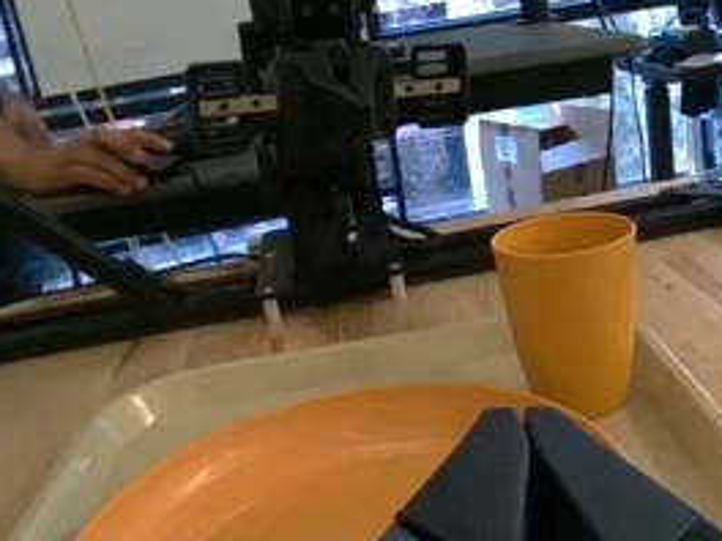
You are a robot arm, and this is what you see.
Depth to point (627, 129), please. The depth of point (627, 129) is 3.039m.
What distance is point (47, 299) from the camera at? The distance from the camera to point (47, 299) is 0.866m.
Relative to the camera, is point (534, 53) farther off than point (72, 351)? True or false? true
Is point (53, 189) more distant from the camera than 0.8m? True or false? true
Which is closest to the camera between point (220, 200) and point (88, 359)? Depth-wise, of point (220, 200) and point (88, 359), the nearer is point (88, 359).
Distance between point (534, 53) and point (53, 189) please The segment joining point (534, 53) and point (53, 189) has a length of 0.598m.
